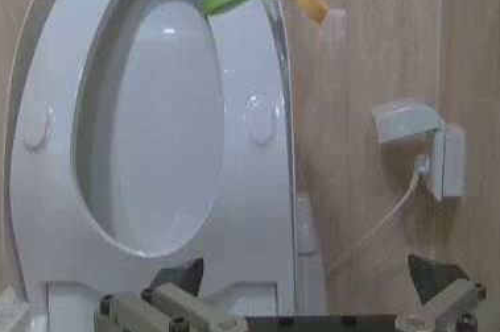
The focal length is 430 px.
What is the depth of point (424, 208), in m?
0.889
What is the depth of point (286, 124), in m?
0.534
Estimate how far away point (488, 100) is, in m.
0.658
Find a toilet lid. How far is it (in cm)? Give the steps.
Location: (151, 107)
Edges: (9, 90), (287, 81)
Apparent span = sqrt((287 - 9)**2 + (90 - 81)**2) = 278 px
Real span ~ 36.9 cm
Depth = focal length * real span / apparent span = 430 * 36.9 / 278 = 57.1 cm
